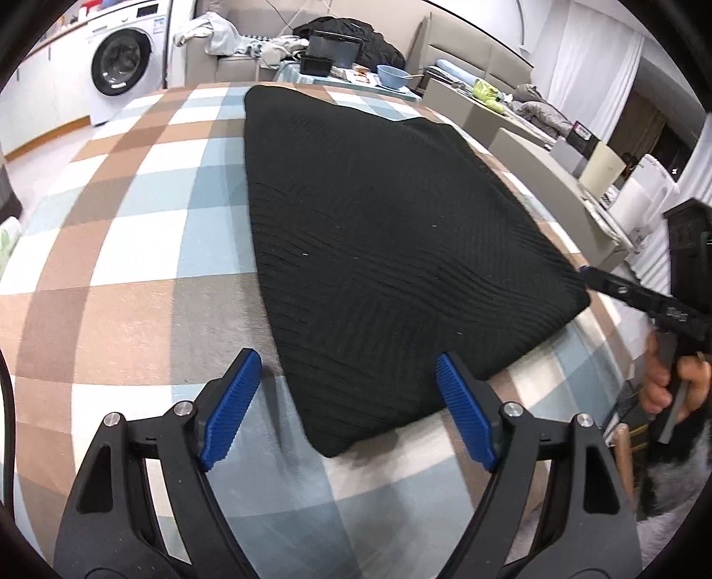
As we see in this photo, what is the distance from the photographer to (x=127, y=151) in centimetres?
21.3

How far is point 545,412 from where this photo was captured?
0.469 feet

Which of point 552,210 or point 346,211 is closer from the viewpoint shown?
point 346,211

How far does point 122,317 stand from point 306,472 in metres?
0.132

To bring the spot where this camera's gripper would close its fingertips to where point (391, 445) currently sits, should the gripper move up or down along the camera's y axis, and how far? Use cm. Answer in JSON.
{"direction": "down", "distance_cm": 4.8}

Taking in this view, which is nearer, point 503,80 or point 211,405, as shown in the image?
point 211,405

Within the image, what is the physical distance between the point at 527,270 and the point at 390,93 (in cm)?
125.2

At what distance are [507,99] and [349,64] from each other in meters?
2.750

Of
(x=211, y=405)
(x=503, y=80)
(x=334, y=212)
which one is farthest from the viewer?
(x=503, y=80)

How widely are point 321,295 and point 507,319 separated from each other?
12.5 centimetres

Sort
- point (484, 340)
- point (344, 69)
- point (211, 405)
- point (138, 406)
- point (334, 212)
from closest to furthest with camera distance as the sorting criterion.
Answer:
1. point (211, 405)
2. point (138, 406)
3. point (484, 340)
4. point (334, 212)
5. point (344, 69)

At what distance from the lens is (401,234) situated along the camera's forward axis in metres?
0.185

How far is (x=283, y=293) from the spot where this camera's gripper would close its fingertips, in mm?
44

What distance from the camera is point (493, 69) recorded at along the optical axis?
8.386ft

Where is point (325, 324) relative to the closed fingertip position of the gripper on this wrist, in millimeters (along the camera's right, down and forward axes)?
(-10, -13, 4)

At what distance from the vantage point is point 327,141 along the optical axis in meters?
0.233

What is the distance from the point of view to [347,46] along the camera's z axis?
3.308 feet

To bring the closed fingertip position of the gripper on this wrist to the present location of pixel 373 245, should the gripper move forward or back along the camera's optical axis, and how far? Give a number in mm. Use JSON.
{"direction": "forward", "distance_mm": 42}

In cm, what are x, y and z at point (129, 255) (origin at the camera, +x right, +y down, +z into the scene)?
(-14.9, -1.7, 14.4)

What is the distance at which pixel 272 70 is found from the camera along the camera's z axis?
1.284 meters

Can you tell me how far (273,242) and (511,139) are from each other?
1.973 feet

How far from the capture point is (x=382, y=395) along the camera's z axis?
0.392ft

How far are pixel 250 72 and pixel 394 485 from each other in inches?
75.43

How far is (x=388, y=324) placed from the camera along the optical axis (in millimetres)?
143

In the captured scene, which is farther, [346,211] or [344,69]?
[344,69]

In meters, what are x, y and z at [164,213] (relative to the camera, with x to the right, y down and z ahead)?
(-0.141, -0.052, 0.174)

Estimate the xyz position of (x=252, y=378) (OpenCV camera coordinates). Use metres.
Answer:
(-0.039, 0.041, 0.105)
